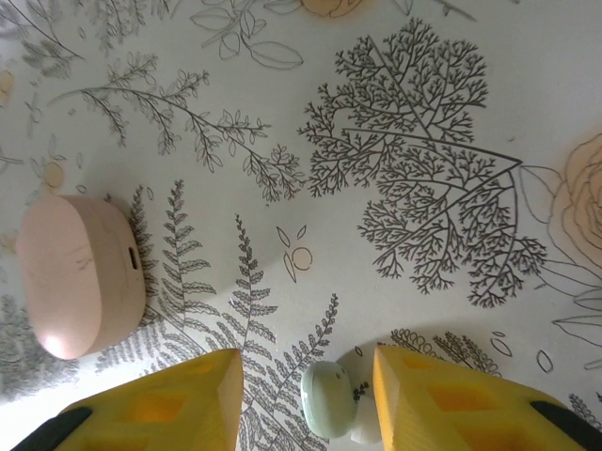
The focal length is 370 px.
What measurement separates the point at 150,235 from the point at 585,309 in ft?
0.47

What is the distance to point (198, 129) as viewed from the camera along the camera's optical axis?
0.14 metres

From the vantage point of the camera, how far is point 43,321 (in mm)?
130

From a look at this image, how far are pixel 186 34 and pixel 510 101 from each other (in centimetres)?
11.3

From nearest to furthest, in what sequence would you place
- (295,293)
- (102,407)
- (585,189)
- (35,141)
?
(102,407) → (585,189) → (295,293) → (35,141)

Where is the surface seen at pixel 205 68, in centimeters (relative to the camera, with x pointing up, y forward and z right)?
(5.7, 13.3, -3.6)

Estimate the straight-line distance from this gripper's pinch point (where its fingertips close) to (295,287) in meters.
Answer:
0.03

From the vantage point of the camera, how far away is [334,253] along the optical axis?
4.55 inches

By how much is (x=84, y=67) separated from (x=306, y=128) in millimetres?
110

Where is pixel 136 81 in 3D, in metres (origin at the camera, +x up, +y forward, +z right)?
(0.058, 0.146, -0.067)

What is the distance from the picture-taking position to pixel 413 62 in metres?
0.11

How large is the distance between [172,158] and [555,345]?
136 mm

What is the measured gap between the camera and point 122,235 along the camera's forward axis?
13.7 centimetres

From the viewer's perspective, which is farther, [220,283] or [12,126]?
[12,126]

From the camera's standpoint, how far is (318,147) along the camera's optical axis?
11.7cm

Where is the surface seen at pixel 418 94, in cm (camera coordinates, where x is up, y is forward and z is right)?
(3.8, 10.6, 3.3)

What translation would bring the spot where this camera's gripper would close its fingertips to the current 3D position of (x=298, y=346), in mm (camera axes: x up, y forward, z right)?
(-4, 27, -3)

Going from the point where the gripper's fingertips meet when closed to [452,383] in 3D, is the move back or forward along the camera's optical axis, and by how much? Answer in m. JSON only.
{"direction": "back", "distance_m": 0.022}

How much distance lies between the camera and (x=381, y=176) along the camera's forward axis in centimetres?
11.0

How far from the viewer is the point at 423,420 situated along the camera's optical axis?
2.33 inches

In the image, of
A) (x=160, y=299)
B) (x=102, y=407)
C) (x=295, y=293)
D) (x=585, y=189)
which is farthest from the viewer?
(x=160, y=299)

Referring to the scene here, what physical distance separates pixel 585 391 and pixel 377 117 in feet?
0.30

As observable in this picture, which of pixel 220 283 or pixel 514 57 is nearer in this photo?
pixel 514 57

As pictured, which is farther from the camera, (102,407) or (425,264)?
(425,264)

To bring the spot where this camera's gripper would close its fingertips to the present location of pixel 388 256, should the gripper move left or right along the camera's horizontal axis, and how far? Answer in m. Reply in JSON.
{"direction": "right", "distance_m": 0.024}

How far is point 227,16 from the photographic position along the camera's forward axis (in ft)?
0.42

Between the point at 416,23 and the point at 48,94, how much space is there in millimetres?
161
